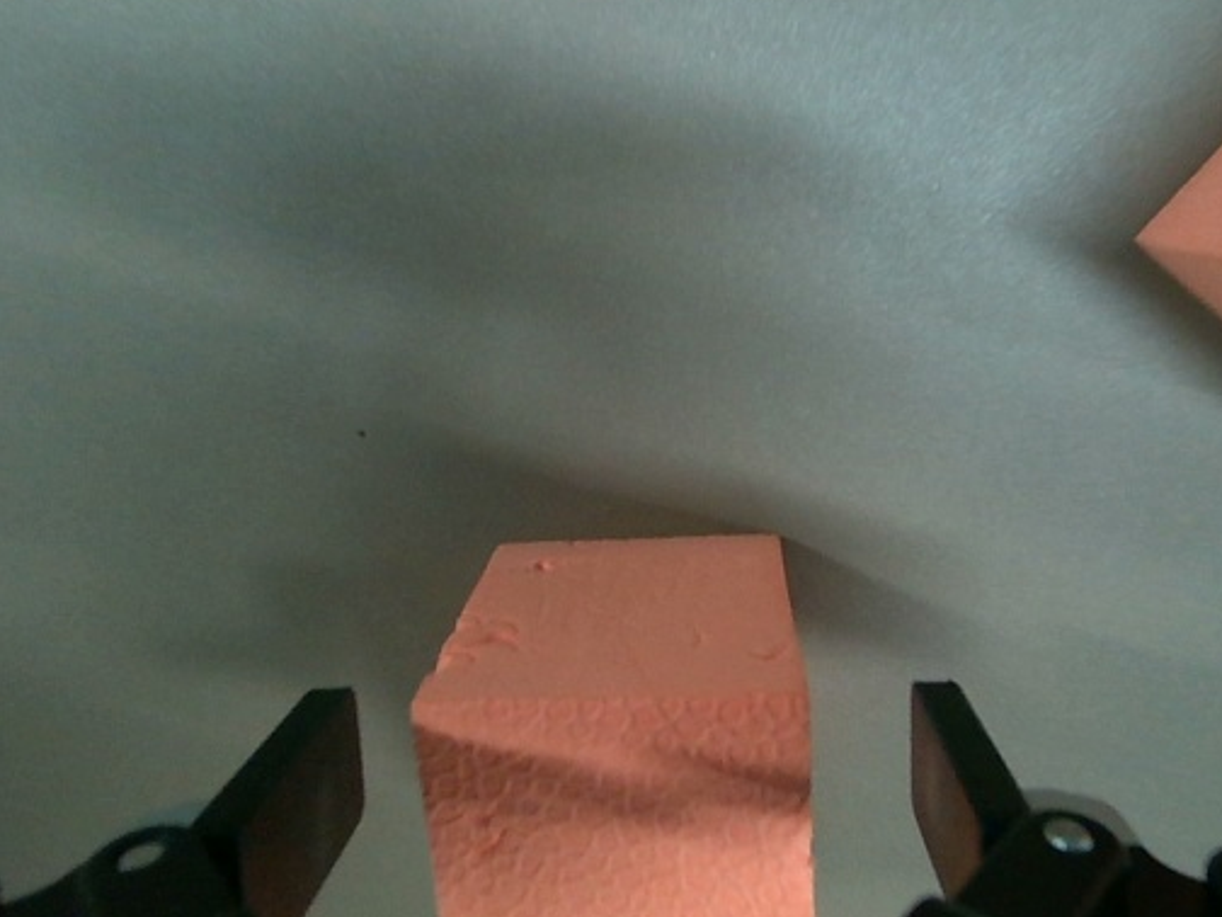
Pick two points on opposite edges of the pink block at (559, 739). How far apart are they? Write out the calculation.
Real size ≈ 5.7 cm
Edges: (416, 743), (809, 733)
Size in the image = √((809 − 416)² + (743 − 733)²) = 393 px
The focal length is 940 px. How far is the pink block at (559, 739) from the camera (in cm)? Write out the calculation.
Distance from the camera = focal length × real size / size in the image = 940 × 5.7 / 393 = 13.6 cm
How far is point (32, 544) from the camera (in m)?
0.197
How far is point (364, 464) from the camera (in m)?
0.191
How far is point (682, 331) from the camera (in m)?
0.184
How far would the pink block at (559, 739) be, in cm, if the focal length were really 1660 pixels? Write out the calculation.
Distance from the camera = focal length × real size / size in the image = 1660 × 5.7 / 393 = 24.1 cm
